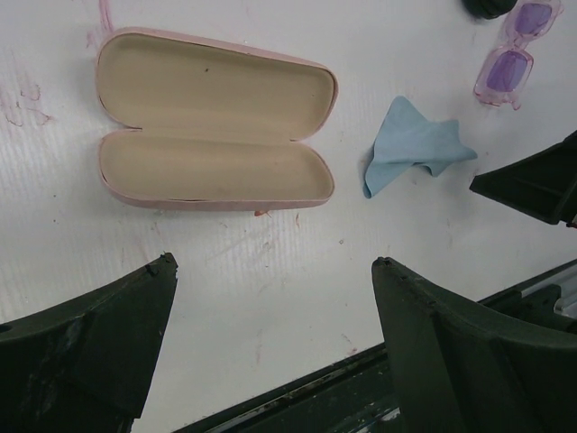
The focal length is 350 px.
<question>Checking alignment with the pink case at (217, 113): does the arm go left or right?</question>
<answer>Left, judging by the image.</answer>
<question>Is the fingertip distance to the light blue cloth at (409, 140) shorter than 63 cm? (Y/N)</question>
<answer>Y</answer>
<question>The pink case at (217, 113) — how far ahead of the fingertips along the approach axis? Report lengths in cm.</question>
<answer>Close to 14.0 cm.</answer>
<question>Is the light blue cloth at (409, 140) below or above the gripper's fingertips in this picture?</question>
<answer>The light blue cloth at (409, 140) appears above the gripper's fingertips in the picture.</answer>
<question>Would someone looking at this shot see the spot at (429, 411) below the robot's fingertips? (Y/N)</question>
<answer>Y.</answer>
